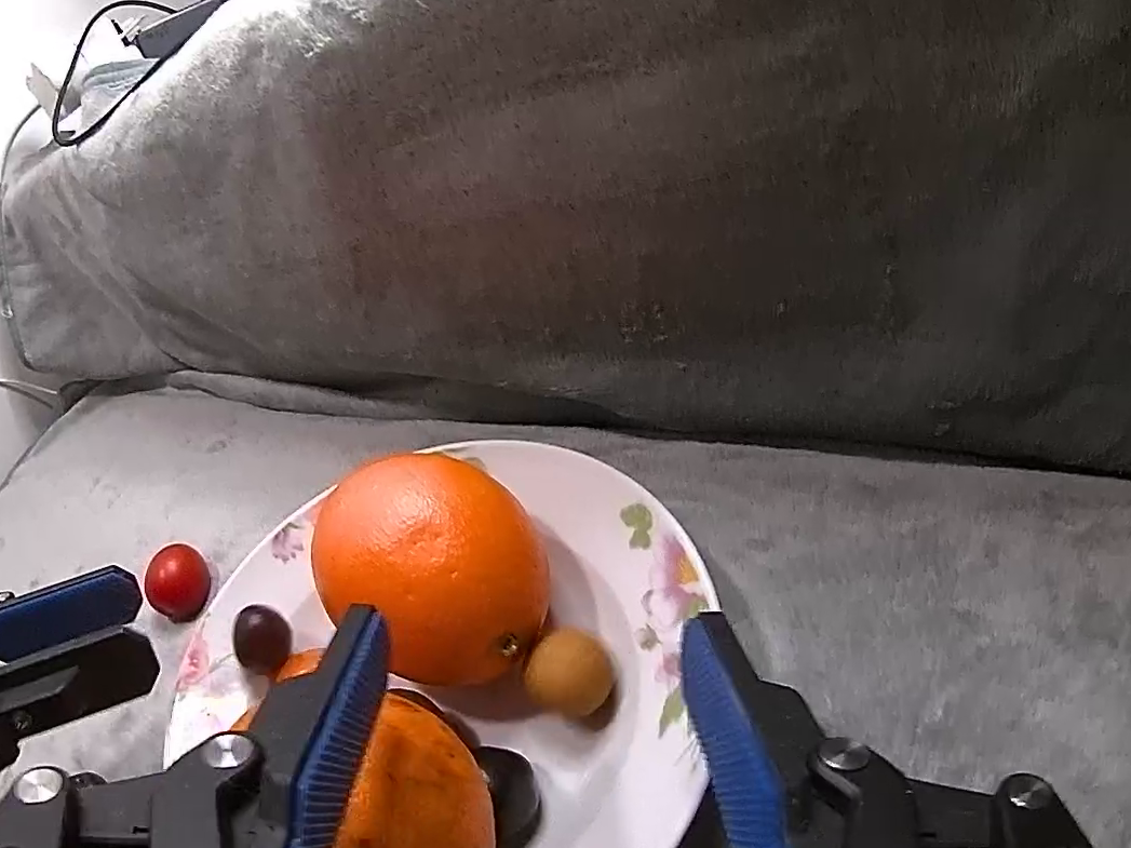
Query: Which is farther from the spot the photo was taken from, the plate or the small dark wrinkled fruit located at [257, 632]?
Result: small dark wrinkled fruit
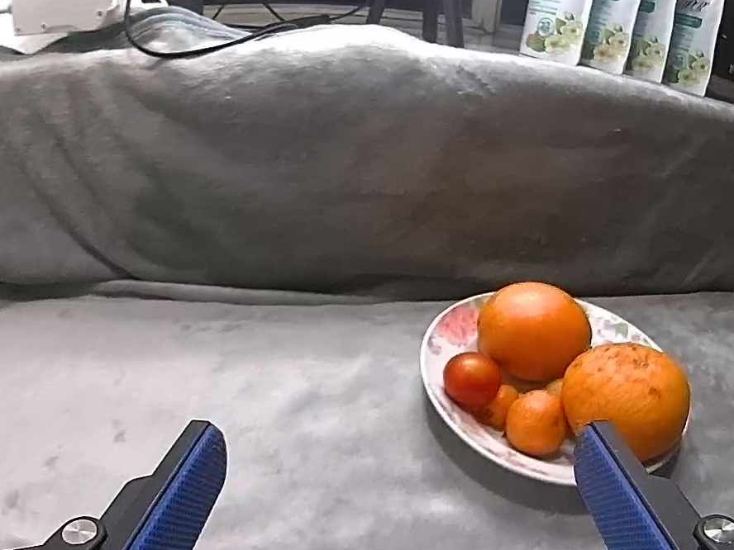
Query: Which is farther from the spot the photo was taken from, the red tomato or the white flowered plate?
Result: white flowered plate
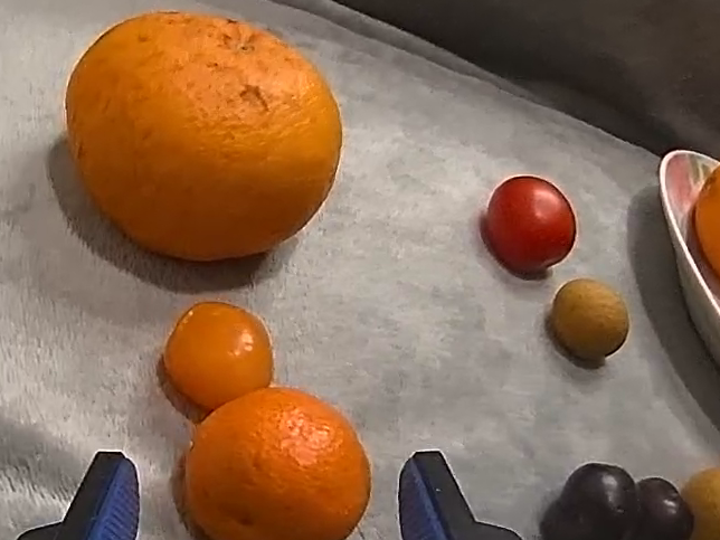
Query: Which is farther from the spot the photo was taken from, the large orange located at [205, 135] or the red tomato?
Result: red tomato
